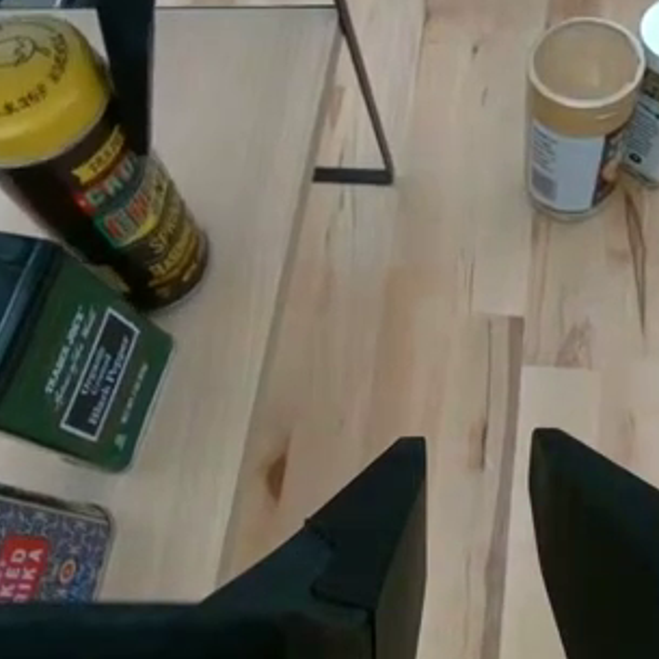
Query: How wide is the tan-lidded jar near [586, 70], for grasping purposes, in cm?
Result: 5.2 cm
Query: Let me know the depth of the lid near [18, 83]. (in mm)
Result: 197 mm
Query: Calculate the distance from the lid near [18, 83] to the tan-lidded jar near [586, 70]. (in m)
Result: 0.262 m
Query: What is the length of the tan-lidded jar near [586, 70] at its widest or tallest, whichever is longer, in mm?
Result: 114 mm
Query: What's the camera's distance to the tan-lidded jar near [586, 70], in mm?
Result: 353 mm
